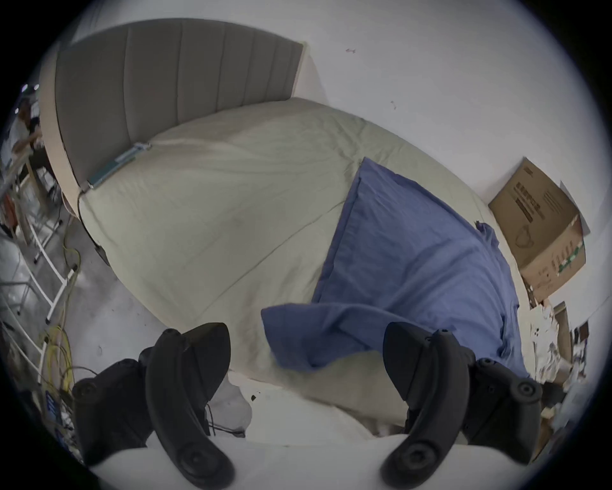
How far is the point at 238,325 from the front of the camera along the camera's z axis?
0.138 meters

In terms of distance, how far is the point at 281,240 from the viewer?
207mm

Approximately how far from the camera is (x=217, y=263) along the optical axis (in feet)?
0.551

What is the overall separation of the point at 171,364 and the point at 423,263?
0.310 m

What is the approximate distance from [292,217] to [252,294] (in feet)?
0.381

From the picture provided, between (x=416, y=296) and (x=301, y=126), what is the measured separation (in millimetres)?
532

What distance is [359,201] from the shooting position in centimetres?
29.3

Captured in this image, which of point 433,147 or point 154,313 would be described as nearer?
point 154,313

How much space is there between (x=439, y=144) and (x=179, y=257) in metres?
1.269

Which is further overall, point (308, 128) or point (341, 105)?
point (341, 105)

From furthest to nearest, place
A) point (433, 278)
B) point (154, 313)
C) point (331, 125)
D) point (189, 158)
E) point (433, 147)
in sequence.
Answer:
point (433, 147)
point (331, 125)
point (189, 158)
point (433, 278)
point (154, 313)

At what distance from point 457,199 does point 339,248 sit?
2.114ft

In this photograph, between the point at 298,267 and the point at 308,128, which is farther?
the point at 308,128

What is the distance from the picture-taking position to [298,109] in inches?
25.04

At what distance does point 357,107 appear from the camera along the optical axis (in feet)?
2.743

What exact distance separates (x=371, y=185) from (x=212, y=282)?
33.1 cm

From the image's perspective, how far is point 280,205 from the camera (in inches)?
9.57

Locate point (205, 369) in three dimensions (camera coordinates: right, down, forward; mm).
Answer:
(-47, 57, 63)

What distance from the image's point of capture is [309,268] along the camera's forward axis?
0.193 metres

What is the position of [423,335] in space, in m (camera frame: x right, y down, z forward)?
(0.055, 0.042, 0.067)

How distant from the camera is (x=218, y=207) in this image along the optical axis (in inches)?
8.40

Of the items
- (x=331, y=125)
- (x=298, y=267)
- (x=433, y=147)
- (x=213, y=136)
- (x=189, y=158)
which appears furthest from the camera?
(x=433, y=147)

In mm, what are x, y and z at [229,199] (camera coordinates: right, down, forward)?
(-104, -62, 226)
